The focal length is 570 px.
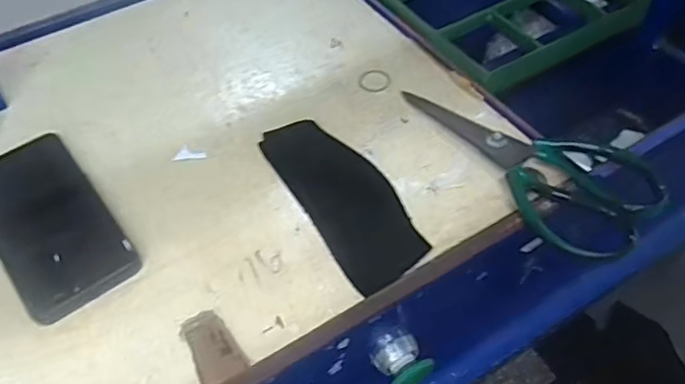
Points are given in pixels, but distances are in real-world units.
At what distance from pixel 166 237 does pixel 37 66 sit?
0.26m

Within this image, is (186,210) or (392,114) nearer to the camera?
(186,210)

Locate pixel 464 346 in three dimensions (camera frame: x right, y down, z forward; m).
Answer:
(0.112, 0.142, 0.522)

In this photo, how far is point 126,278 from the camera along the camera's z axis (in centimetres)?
39.3

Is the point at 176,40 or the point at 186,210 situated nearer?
the point at 186,210

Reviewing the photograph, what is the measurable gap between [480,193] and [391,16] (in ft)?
0.75

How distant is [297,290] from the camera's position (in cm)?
37.8

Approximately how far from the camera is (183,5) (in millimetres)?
591

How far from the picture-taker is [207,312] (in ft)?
1.22

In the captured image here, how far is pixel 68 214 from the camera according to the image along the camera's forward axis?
42.0 cm

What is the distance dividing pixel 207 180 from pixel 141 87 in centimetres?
13.3

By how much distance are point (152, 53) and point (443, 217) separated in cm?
32.1

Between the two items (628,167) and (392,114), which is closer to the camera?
(628,167)

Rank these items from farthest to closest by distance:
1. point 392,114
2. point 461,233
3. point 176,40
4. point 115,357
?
point 176,40, point 392,114, point 461,233, point 115,357

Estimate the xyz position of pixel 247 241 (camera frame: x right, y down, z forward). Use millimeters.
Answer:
(-68, 35, 407)

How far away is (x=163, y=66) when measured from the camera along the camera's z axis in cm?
53.1

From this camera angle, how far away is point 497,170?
43.4cm

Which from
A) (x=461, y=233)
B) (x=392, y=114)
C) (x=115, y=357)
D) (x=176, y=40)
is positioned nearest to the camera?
(x=115, y=357)

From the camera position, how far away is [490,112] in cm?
47.0

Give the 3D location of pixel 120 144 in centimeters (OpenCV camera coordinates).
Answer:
(-17.9, -3.8, 46.4)

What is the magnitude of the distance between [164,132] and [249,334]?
0.20 metres

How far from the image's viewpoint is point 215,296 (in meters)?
0.38

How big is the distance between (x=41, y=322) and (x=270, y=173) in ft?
0.61
